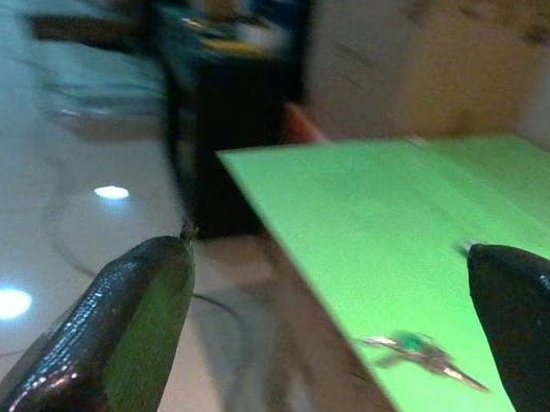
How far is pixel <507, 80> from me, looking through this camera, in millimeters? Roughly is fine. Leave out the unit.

754

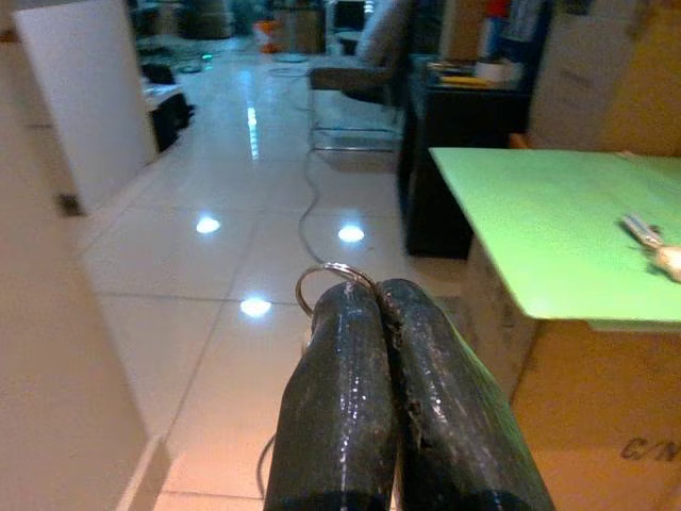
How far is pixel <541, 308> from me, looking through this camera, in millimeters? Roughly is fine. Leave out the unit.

384

